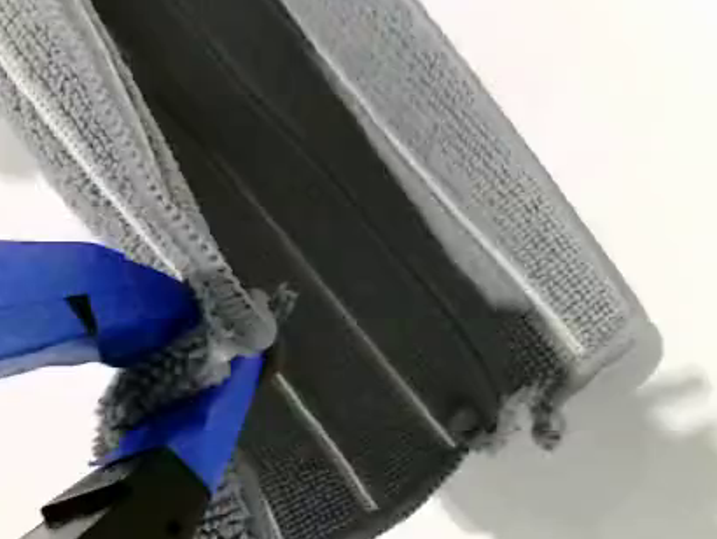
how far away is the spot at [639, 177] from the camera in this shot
17.4 cm
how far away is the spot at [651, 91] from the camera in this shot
16.8 cm
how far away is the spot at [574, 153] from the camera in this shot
17.8 cm
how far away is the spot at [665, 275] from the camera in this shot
17.6 cm
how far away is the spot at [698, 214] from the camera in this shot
17.0 cm
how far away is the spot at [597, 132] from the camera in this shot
17.5 cm
